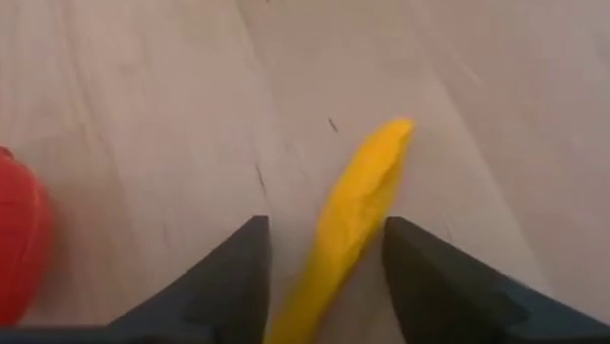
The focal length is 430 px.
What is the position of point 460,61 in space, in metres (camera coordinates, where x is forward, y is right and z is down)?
(0.111, 0.040, -0.028)

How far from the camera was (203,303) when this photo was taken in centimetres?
6.2

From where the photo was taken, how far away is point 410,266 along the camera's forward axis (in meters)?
0.089

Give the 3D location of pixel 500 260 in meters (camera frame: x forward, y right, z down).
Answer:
(0.098, 0.044, 0.020)

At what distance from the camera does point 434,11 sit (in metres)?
0.114

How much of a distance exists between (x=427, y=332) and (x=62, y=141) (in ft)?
0.311

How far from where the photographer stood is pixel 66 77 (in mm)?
108

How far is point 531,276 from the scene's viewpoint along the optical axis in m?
0.098

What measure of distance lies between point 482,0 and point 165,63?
0.281 ft

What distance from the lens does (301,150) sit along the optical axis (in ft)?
0.342

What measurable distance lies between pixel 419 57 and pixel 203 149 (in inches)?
2.35

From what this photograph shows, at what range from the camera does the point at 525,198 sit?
0.335ft

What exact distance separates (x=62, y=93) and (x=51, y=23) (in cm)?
2.1

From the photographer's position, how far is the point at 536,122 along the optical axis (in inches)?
4.20

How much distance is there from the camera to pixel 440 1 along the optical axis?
115 mm

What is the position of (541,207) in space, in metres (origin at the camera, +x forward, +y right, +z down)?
(0.102, 0.055, 0.008)

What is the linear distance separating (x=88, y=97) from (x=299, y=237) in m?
0.064

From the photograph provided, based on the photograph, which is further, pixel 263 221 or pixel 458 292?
pixel 263 221

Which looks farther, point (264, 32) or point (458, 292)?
point (264, 32)

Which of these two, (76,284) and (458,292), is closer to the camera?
(458,292)

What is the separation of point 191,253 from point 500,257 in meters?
0.070
